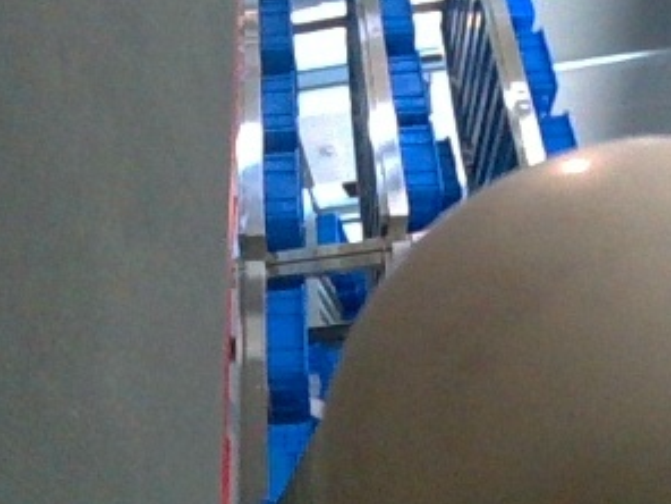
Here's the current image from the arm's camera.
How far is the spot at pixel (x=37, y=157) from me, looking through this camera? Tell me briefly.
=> Somewhere near 430 mm.
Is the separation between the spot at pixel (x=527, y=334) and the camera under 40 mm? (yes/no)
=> No
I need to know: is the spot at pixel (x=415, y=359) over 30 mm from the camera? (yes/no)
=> Yes
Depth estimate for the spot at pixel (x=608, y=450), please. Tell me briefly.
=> It's about 65 mm away.
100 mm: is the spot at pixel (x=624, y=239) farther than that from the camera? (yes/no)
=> No
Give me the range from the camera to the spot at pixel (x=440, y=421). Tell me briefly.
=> It's roughly 72 mm from the lens.
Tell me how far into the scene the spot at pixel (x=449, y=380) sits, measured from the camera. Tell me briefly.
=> Estimated at 74 mm.
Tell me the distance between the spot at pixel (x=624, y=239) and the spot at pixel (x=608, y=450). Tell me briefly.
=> It's about 17 mm.
